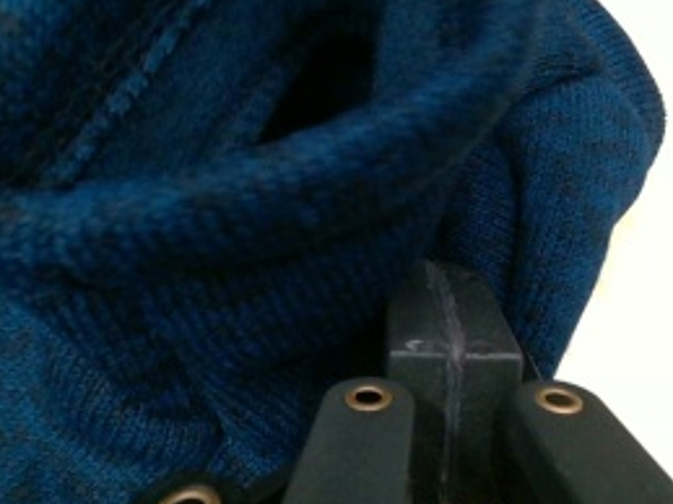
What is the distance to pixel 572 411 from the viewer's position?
0.07m

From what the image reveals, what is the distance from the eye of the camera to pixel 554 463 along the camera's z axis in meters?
0.06

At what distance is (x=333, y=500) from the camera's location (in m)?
0.05

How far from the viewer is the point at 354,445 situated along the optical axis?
2.44 inches

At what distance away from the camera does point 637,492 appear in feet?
0.17

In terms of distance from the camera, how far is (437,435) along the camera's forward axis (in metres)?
0.08
